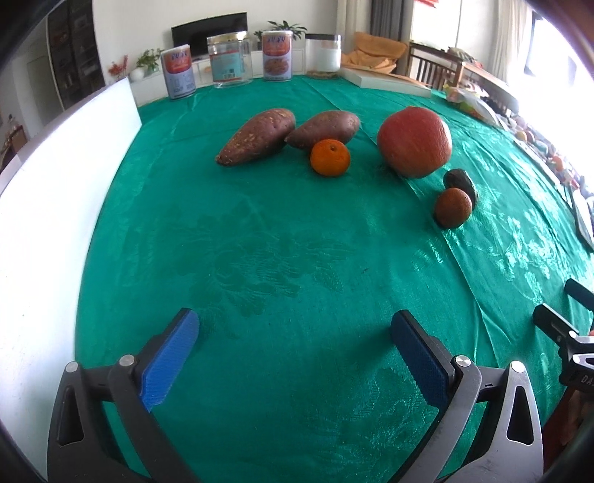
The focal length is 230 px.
From the camera's viewpoint, the farther of the wrinkled fruit at (460,182) and the cloth-covered table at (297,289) is the wrinkled fruit.
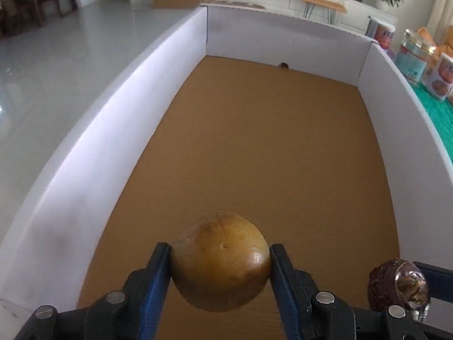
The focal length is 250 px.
From the camera's viewpoint, the farther of the white-walled box and the round yellow-brown fruit is the white-walled box.
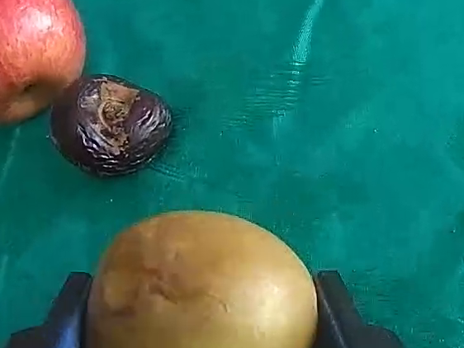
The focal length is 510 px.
From the camera's viewpoint, the farther of the dark wrinkled fruit and the yellow pear is the dark wrinkled fruit.
